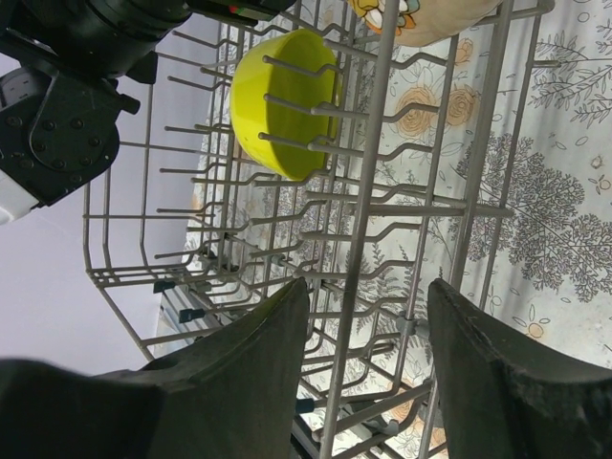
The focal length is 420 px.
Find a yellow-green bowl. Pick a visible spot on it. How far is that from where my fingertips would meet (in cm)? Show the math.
Where the fingertips would meet: at (366, 285), depth ≈ 14.9 cm
Yellow-green bowl: at (262, 78), depth ≈ 27.0 cm
Ahead = object depth − fingertip depth = 27.0 − 14.9 = 12.1 cm
Right of the fingertips ≈ -6.9 cm
Down from the fingertips ≈ -12.0 cm
Straight-line distance = √(ahead² + right² + down²) = √(12.1² + (-6.9)² + (-12.0)²) = 18.4 cm
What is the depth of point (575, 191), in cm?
24.6
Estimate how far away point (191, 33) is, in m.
0.574
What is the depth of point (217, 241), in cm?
54.9
